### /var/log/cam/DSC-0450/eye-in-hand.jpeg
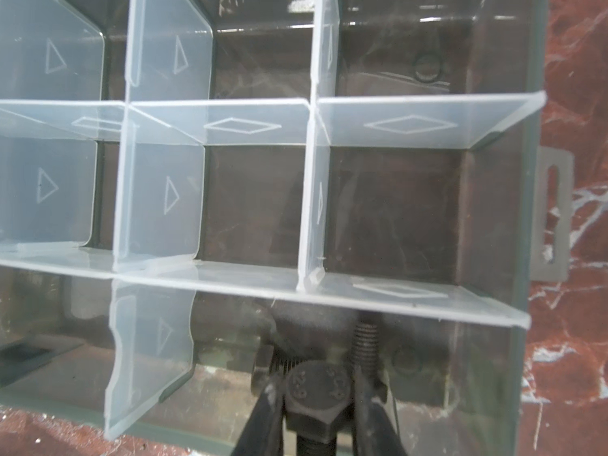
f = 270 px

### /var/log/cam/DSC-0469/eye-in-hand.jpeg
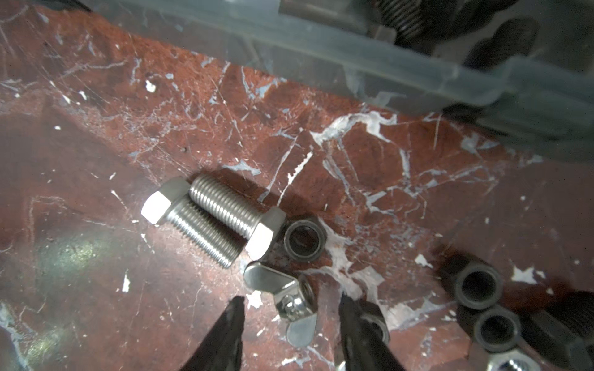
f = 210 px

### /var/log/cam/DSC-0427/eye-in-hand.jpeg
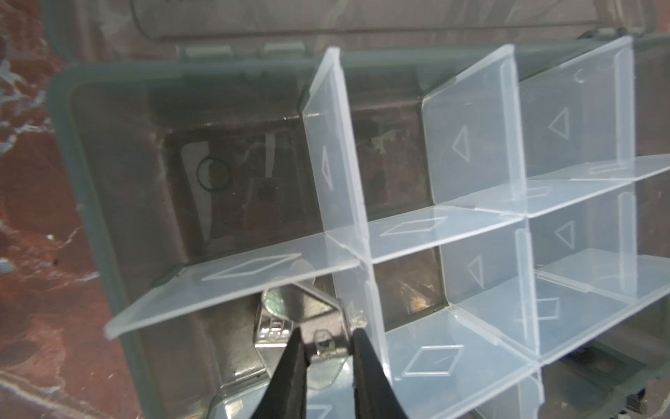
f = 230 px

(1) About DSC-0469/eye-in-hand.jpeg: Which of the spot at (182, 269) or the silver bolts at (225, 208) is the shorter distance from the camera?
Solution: the silver bolts at (225, 208)
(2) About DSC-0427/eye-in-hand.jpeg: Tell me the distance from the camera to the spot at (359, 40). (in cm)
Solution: 13.1 cm
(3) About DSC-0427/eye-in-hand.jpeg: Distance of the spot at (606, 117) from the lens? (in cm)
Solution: 12.0 cm
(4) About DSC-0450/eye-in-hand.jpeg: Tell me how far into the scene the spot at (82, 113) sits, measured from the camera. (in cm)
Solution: 12.2 cm
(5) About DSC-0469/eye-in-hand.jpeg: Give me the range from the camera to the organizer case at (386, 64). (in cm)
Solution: 5.9 cm
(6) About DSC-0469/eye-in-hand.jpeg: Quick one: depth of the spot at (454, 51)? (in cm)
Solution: 9.6 cm
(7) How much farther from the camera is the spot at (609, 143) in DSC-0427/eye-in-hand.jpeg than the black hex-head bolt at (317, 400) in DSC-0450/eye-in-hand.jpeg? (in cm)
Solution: 3.5 cm
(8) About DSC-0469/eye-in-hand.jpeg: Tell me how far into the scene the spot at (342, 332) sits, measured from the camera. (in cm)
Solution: 8.8 cm
